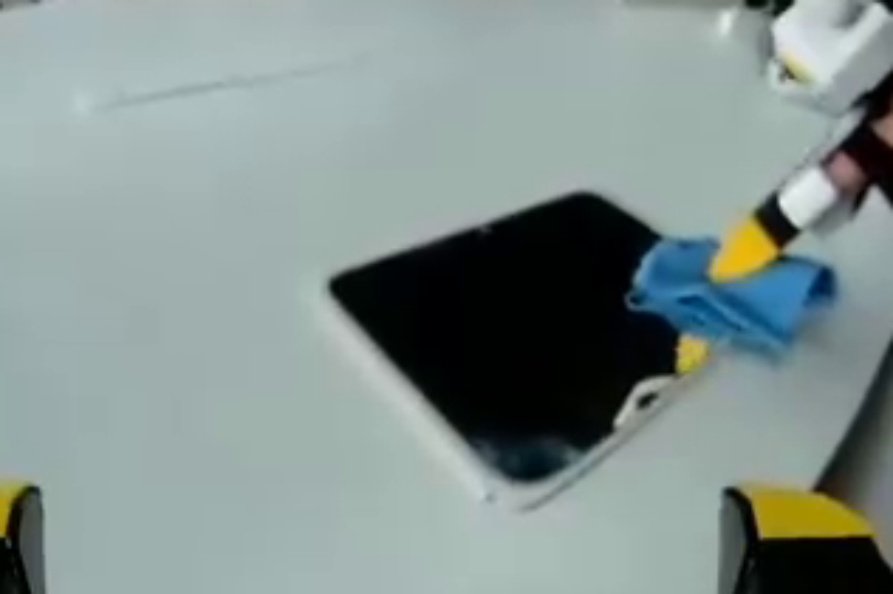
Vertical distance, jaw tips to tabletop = 0.10 m
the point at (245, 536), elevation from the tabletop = 0.00 m
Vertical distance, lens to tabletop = 0.21 m
